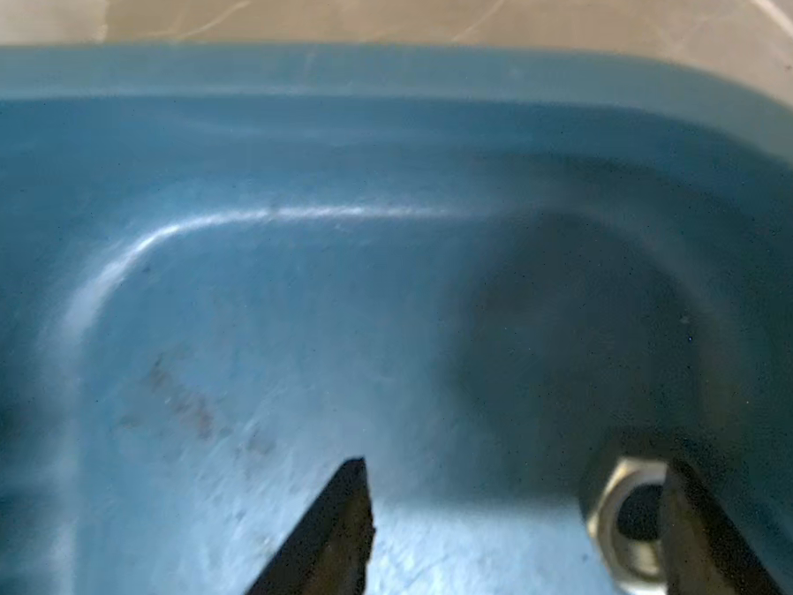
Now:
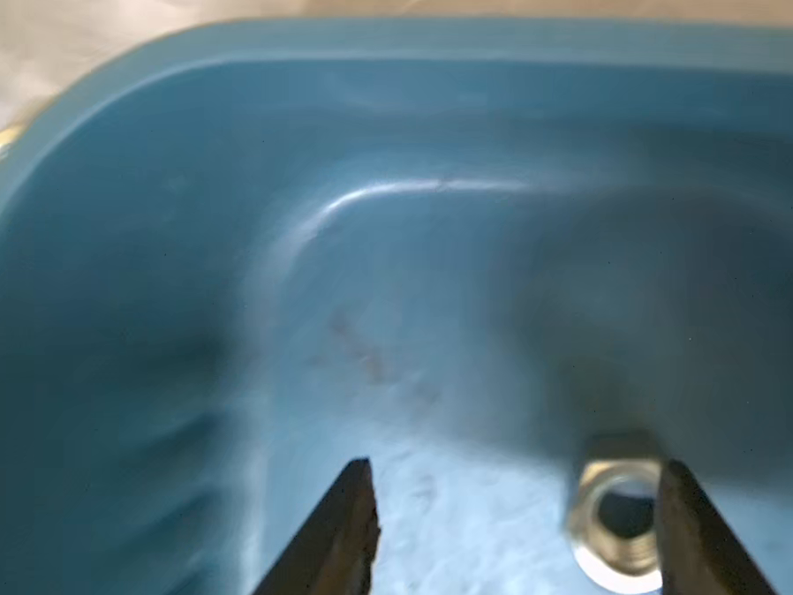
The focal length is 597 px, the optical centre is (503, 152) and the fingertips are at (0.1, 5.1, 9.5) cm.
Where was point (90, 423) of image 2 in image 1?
out of view
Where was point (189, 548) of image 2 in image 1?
out of view
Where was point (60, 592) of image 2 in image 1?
out of view
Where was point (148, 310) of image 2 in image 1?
out of view
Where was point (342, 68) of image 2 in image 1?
[110, 105]
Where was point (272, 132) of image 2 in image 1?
[38, 173]
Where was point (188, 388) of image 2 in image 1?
out of view
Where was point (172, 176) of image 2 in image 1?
out of view
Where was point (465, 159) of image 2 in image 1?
[293, 186]
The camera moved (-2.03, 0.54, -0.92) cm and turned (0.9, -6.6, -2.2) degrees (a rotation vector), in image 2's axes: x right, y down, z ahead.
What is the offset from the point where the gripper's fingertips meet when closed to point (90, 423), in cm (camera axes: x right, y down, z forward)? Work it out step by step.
Same point in image 1: out of view, so can't triangulate
Depth: about 10.7 cm
Right of the camera: about -7.5 cm
Down from the camera: about 4.5 cm
From the fingertips = (right, down, depth) - fingertips = (-7.5, 4.5, 10.7) - (0.1, 5.1, 9.5) = (-7.6, -0.6, 1.2) cm
Between the fingers? no
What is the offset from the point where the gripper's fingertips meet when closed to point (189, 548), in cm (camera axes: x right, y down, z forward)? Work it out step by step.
Same point in image 1: out of view, so can't triangulate
Depth: about 13.1 cm
Right of the camera: about -6.9 cm
Down from the camera: about 8.1 cm
From the fingertips = (right, down, depth) - fingertips = (-6.9, 8.1, 13.1) - (0.1, 5.1, 9.5) = (-7.0, 3.0, 3.6) cm
Between the fingers? no
